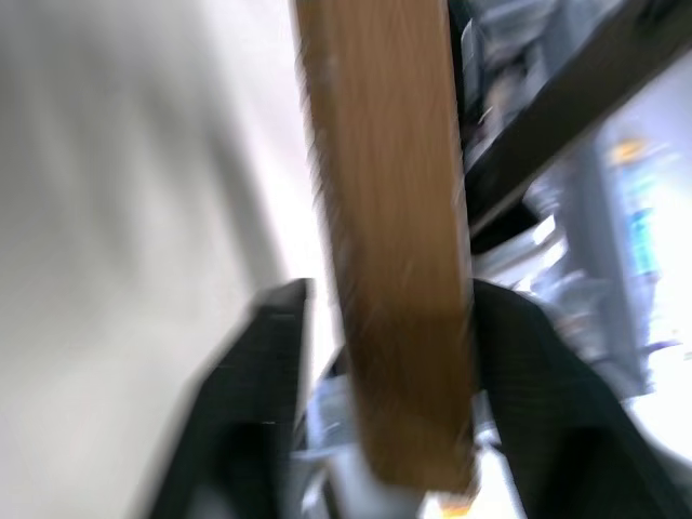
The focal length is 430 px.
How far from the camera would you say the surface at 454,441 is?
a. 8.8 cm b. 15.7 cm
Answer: a. 8.8 cm
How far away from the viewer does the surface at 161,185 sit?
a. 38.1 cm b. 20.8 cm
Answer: b. 20.8 cm
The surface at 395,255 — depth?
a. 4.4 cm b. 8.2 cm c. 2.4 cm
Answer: b. 8.2 cm
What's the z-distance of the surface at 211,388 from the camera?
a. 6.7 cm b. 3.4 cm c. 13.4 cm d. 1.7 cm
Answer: a. 6.7 cm
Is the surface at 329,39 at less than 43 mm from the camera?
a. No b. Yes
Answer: a. No
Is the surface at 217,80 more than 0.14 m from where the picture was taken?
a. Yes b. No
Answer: a. Yes
